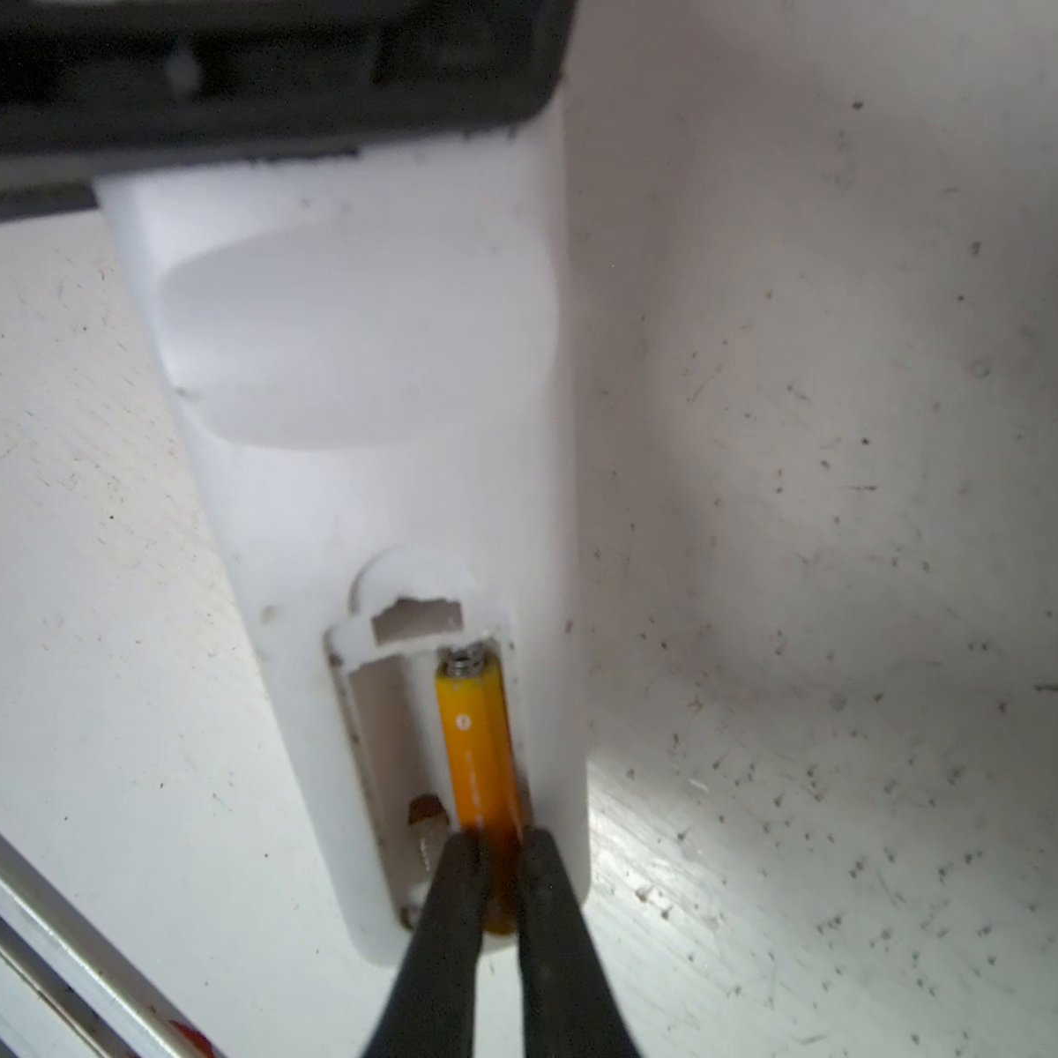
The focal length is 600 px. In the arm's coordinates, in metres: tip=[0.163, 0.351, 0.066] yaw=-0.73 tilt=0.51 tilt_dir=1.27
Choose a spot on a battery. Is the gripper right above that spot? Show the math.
Battery: at (477, 743)
Where the gripper would land: (544, 731)
Error right in the image ≈ -0.001 m
Error up in the image ≈ 0.021 m (as if seen from straight overhead; perspective puts the point's pixel below the landing spot)
Image right, in the arm's axes = (cos(yaw), sin(yaw)) = (cos(-0.73), sin(-0.73)) = (0.745, -0.667)
Image up, in the arm's axes = (-sin(yaw), cos(yaw)) = (0.667, 0.745)
Move = error right × image right + error up × image up = -0.001 × (0.745, -0.667) + 0.021 × (0.667, 0.745) = (0.013, 0.016) m
Goal = tip + move = (0.163, 0.351) + (0.013, 0.016) = (0.176, 0.367) m
Distance to move = √(0.013² + 0.016²) = 0.021 m
Lined up (within 0.02 m)? 0.021 ≥ 0.02, so no
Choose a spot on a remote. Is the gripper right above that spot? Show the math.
Remote: at (353, 365)
Where the gripper would land: (544, 731)
Error right in the image ≈ -0.010 m
Error up in the image ≈ 0.066 m
Image right, in the arm's axes = (cos(yaw), sin(yaw)) = (cos(-0.73), sin(-0.73)) = (0.745, -0.667)
Image up, in the arm's axes = (-sin(yaw), cos(yaw)) = (0.667, 0.745)
Move = error right × image right + error up × image up = -0.010 × (0.745, -0.667) + 0.066 × (0.667, 0.745) = (0.037, 0.056) m
Goal = tip + move = (0.163, 0.351) + (0.037, 0.056) = (0.200, 0.407) m
Distance to move = √(0.037² + 0.056²) = 0.067 m
Lined up (within 0.02 m)? 0.067 ≥ 0.02, so no
